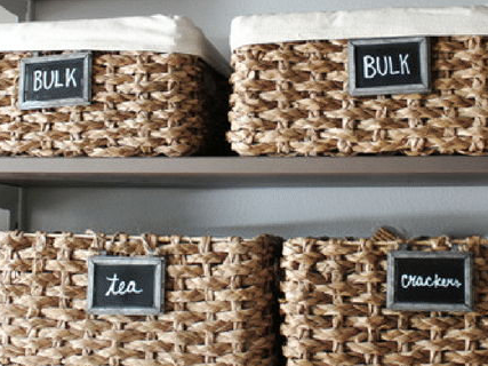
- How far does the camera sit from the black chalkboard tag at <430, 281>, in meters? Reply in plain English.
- Maybe 1.35 m.
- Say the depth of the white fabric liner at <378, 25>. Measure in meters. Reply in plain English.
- Around 1.39 m.
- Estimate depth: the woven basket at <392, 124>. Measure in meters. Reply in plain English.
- The depth is 1.37 m.
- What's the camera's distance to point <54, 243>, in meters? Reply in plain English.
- Point <54, 243> sits about 1.44 m away.
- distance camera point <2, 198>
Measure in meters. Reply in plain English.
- Looks like 1.70 m.
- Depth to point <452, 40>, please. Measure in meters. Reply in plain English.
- Around 1.38 m.
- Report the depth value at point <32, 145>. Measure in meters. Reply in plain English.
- Its depth is about 1.45 m.
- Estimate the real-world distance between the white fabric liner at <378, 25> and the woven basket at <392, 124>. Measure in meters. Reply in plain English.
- It's about 0.12 m.
